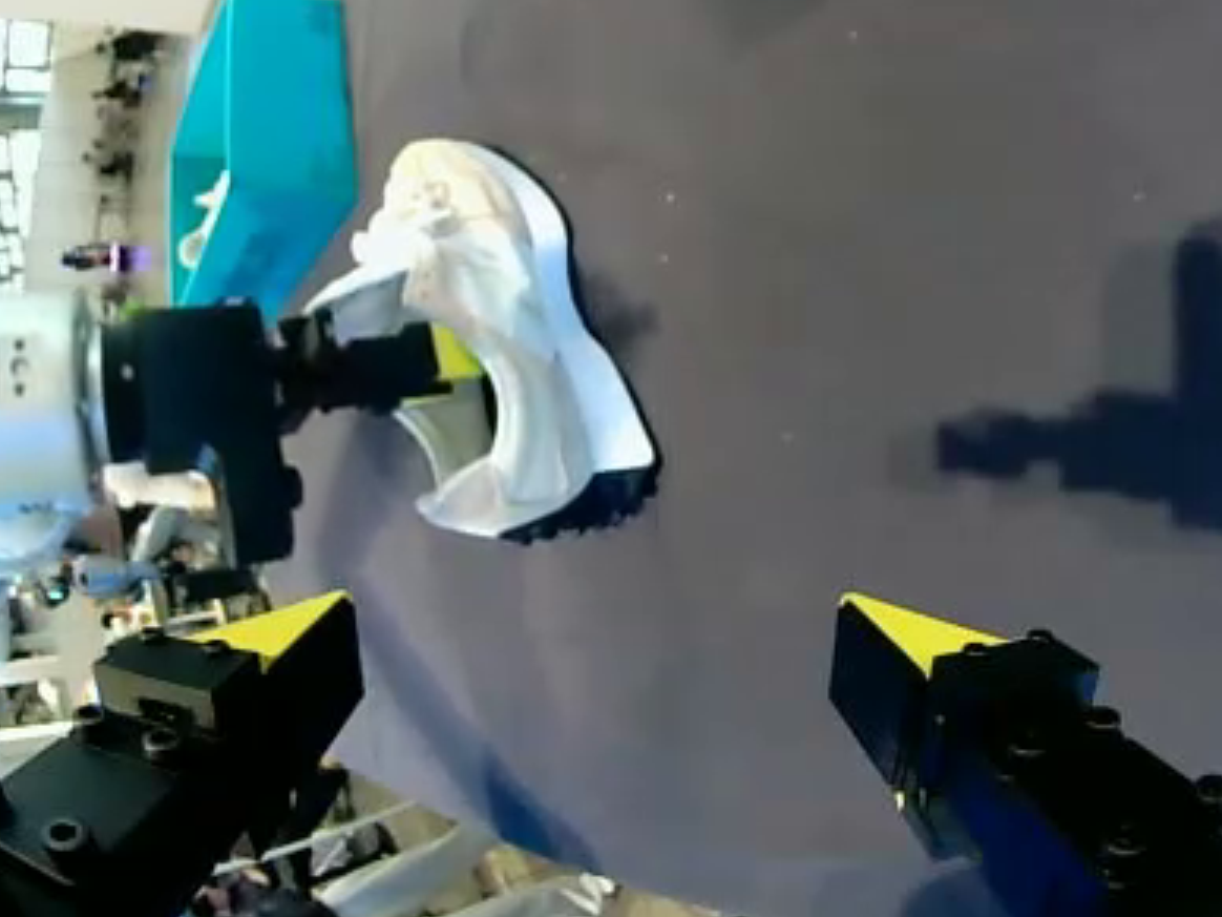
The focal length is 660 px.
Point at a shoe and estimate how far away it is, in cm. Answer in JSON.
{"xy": [530, 332], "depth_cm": 36.2}
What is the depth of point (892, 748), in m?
0.077
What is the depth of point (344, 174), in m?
0.612
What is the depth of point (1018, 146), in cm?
21.9
